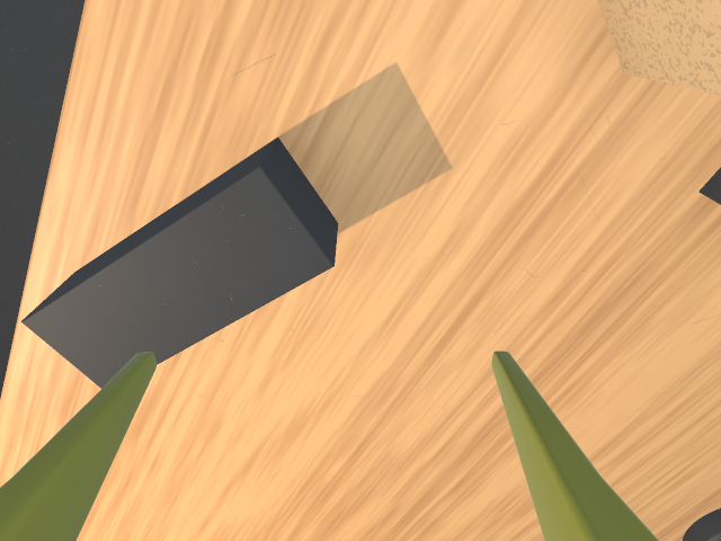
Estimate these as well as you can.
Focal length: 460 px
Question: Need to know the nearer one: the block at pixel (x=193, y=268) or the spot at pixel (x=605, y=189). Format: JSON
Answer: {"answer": "block at pixel (x=193, y=268)"}

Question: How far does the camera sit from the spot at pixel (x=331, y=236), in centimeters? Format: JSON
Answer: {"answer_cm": 24.7}

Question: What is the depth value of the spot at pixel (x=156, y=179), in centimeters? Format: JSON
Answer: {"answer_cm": 25.9}

